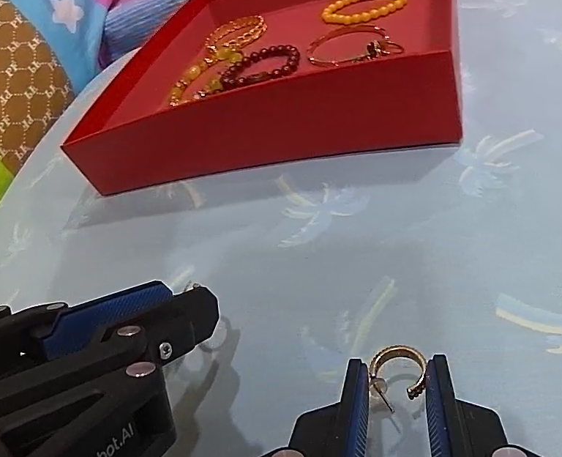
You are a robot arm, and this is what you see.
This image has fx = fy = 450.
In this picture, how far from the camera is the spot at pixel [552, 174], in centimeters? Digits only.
17.0
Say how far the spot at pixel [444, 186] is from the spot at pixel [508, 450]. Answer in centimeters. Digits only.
14.1
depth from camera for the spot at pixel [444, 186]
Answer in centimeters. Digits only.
19.0
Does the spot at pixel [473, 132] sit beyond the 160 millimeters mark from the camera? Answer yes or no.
yes
